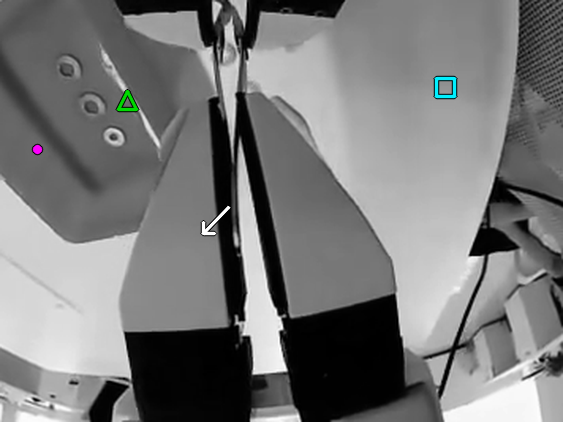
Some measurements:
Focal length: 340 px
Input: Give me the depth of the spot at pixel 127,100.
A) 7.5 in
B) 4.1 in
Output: A
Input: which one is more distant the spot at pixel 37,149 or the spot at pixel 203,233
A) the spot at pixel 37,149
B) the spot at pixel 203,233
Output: A
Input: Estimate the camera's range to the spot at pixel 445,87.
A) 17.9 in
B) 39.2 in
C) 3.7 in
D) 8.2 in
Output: D
